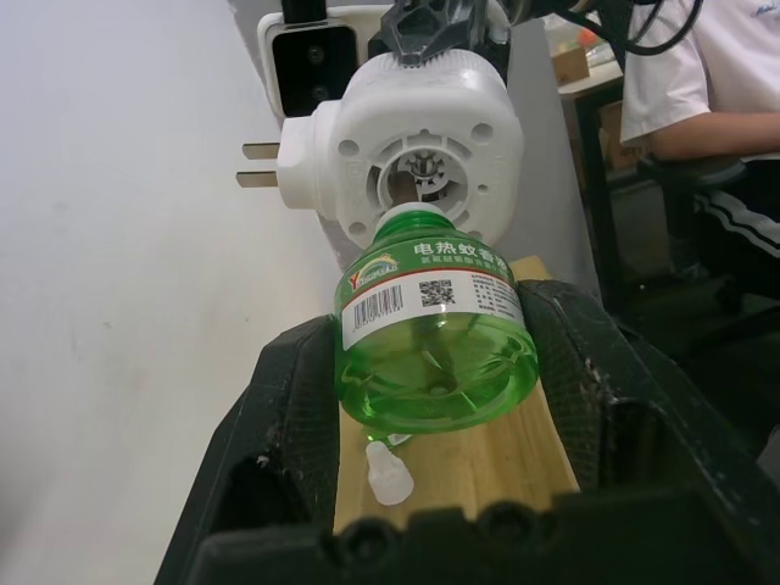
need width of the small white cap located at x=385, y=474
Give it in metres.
0.027 metres
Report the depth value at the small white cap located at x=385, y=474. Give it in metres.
0.330 metres
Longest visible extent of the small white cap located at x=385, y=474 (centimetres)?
4.6 centimetres
